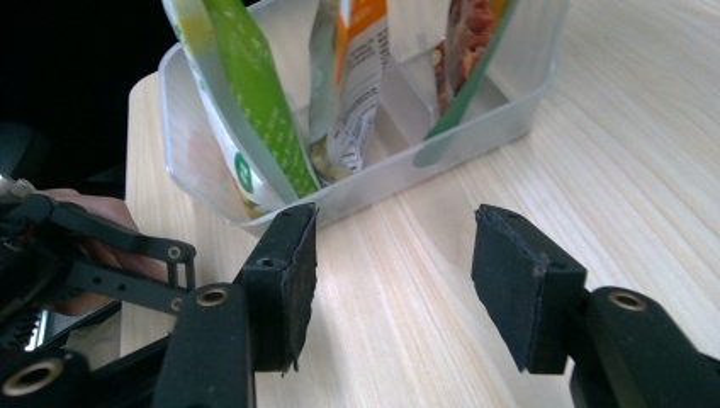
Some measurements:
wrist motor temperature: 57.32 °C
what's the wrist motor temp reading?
The wrist motor temperature reads 57.32 °C.
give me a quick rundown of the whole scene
A black two-fingered gripper is open over a pale wood-grain tabletop. Beyond it is a translucent plastic container with several colourful packets standing upright. Part of another black mechanism shows at the left, with a dark background behind the table.
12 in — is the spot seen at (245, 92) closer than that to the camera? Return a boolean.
True
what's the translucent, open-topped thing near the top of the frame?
It's a clear plastic bin with food-style packets standing in it.
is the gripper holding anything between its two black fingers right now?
No, the space between the fingers is empty.
